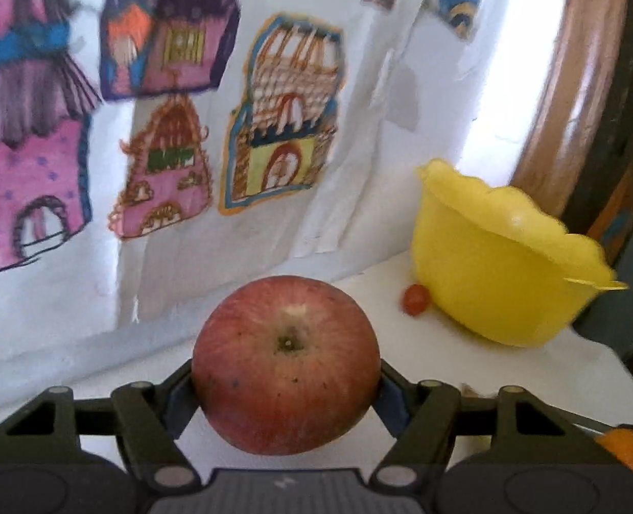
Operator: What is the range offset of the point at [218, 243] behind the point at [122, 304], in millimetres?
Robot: The point at [218, 243] is 33 millimetres farther back.
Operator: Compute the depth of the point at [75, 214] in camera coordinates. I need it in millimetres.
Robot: 117 millimetres, roughly.
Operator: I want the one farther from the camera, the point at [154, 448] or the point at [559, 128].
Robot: The farther one is the point at [559, 128].
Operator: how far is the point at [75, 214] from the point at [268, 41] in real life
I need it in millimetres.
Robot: Roughly 108 millimetres.
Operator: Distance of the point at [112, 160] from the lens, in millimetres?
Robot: Around 118 millimetres.
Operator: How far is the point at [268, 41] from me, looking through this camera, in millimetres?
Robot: The point at [268, 41] sits about 146 millimetres away.
